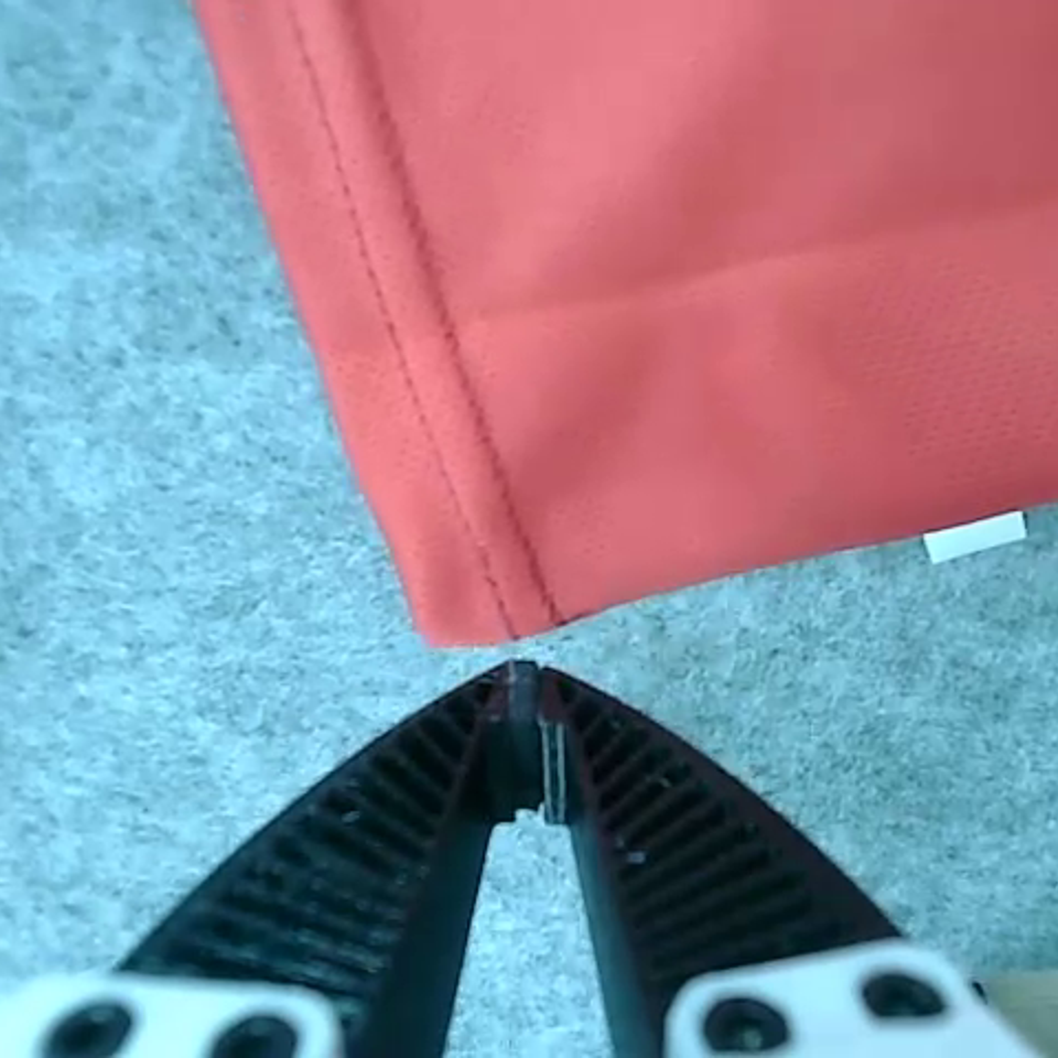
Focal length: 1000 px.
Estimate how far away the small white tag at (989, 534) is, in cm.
14.6
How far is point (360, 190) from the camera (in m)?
0.126
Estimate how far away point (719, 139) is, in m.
0.125
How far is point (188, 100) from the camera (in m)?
0.124
